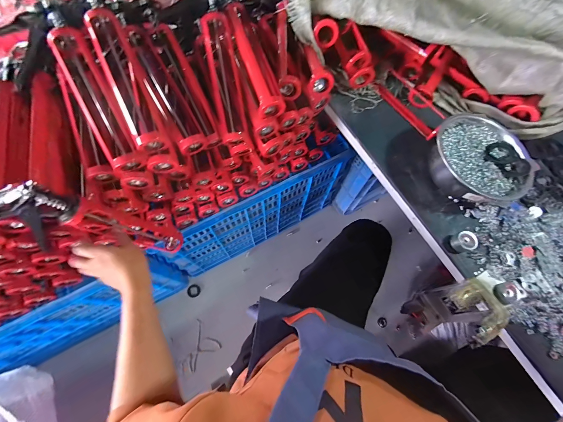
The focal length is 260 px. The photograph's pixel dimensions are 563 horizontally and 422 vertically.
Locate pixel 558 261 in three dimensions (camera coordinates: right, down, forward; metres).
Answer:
(0.510, 0.093, 0.474)

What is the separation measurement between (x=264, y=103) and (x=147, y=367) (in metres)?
0.467

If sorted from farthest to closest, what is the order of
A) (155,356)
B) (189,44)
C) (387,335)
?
(387,335) → (189,44) → (155,356)

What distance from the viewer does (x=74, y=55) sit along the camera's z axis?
1.450 feet

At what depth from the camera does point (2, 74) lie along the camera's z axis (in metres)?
0.485

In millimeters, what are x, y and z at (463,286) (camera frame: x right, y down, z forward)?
(313, 129, 442)

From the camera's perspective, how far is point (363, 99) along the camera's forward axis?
0.619 metres

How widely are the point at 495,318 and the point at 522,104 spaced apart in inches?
17.65

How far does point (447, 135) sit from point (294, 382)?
1.746 ft

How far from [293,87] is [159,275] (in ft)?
2.166

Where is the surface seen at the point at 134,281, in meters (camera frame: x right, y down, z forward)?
(-0.239, 0.114, 0.416)

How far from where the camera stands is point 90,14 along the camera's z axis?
17.20 inches

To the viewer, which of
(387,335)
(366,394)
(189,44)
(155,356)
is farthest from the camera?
(387,335)

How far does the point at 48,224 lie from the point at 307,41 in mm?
619

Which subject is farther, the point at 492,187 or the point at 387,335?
the point at 387,335

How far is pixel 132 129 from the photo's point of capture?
1.383 feet

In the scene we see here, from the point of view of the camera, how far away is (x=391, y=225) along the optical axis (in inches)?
44.31

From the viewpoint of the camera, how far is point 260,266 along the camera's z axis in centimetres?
102.8

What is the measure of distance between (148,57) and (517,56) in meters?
0.698

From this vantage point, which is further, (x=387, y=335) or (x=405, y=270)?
(x=405, y=270)

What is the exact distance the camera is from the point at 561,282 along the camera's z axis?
1.526ft

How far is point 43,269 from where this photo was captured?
536mm

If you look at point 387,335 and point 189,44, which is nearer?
point 189,44
